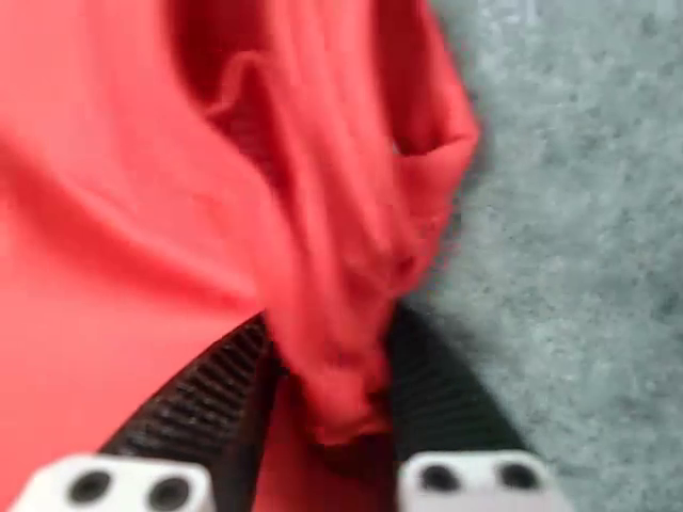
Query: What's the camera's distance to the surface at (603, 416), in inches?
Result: 4.5 in, roughly.
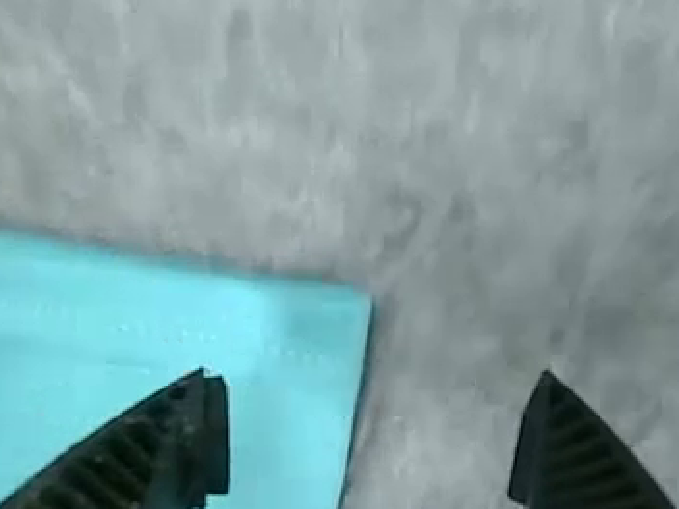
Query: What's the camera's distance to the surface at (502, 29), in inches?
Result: 4.9 in, roughly.
